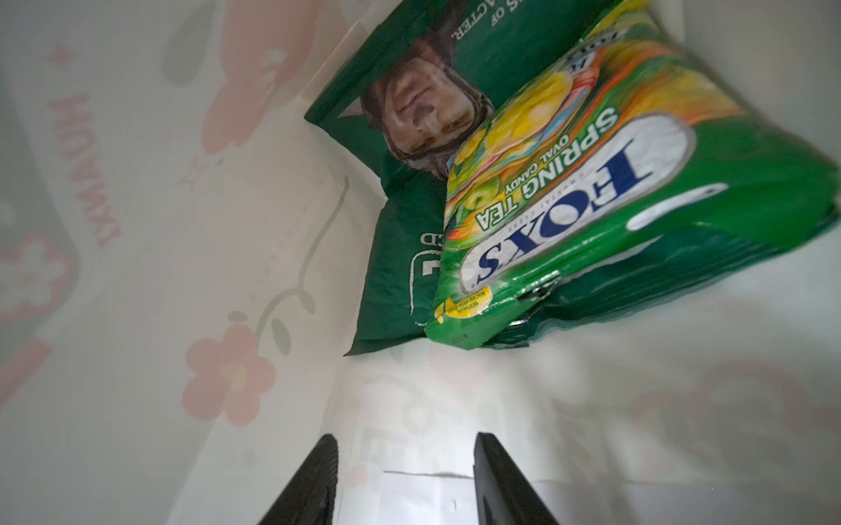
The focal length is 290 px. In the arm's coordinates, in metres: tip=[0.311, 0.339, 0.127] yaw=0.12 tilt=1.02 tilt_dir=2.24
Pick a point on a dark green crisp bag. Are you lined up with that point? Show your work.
Dark green crisp bag: pixel (451, 55)
Spot straight below the gripper: (523, 424)
Error right in the image ≈ 0.013 m (measured in the arm's xy plane; from this camera angle, the point appears left of the landing spot)
Error up in the image ≈ 0.187 m
Image right, in the arm's axes = (cos(yaw), sin(yaw)) = (cos(0.12), sin(0.12)) = (0.993, 0.120)
Image up, in the arm's axes = (-sin(yaw), cos(yaw)) = (-0.120, 0.993)
Move = error right * image right + error up * image up = 0.013 * (0.993, 0.120) + 0.187 * (-0.120, 0.993) = (-0.010, 0.187) m
New position = tip + move = (0.311, 0.339) + (-0.010, 0.187) = (0.301, 0.526) m
Length of the move = sqrt((-0.010)^2 + 0.187^2) = 0.187 m
Lined up (within 0.02 m)? 0.187 >= 0.02, so no
